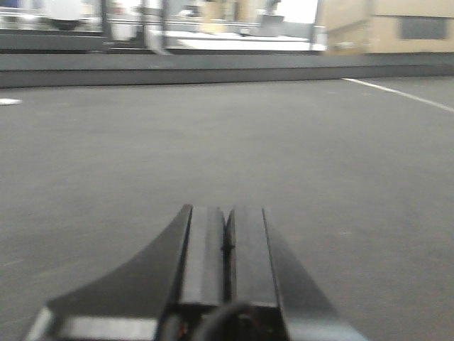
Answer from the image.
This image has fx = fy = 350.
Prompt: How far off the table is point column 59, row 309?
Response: 0.162 m

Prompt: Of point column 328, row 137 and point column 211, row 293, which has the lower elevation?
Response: point column 328, row 137

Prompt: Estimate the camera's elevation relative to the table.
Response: 0.213 m

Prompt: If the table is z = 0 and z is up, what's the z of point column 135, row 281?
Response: 0.156 m

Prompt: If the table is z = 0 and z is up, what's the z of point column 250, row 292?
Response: 0.154 m

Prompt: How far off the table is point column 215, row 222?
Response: 0.150 m

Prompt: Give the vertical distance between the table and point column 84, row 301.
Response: 0.160 m

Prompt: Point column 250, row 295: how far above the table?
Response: 0.154 m

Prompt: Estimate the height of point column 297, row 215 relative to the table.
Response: 0.000 m

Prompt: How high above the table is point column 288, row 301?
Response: 0.156 m

